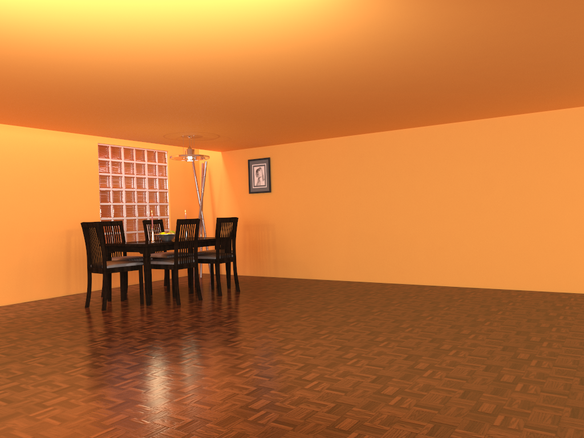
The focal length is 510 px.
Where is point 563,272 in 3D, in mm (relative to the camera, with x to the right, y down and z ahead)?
(2544, 500, 4744)

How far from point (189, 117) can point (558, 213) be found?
11.6 feet

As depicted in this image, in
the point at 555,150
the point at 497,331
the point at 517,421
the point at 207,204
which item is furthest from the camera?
the point at 207,204

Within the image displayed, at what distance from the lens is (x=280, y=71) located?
3.19m

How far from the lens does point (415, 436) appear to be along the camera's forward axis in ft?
5.95

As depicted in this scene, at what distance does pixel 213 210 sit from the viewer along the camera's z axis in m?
7.17

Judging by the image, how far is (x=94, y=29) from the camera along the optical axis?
94.4 inches

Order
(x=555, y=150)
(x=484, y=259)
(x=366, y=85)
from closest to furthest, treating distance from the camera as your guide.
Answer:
(x=366, y=85) < (x=555, y=150) < (x=484, y=259)

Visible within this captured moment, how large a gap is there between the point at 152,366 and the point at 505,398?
1.78 metres

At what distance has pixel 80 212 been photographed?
570cm

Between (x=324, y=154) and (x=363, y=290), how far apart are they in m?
1.81

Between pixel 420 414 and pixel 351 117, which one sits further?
pixel 351 117

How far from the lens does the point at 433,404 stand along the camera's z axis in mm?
2107

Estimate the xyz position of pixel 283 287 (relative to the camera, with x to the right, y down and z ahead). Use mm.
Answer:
(-99, 764, 5671)

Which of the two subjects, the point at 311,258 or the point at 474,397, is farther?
the point at 311,258

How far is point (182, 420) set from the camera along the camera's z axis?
2.03m

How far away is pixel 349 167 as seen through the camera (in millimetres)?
5959

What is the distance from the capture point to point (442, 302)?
443 centimetres

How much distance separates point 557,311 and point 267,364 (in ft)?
8.08

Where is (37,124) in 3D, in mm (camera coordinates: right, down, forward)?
(-2349, -873, 4676)

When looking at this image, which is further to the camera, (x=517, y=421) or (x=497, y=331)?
(x=497, y=331)

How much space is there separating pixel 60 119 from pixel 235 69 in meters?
2.17

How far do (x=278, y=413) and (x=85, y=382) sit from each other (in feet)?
3.57
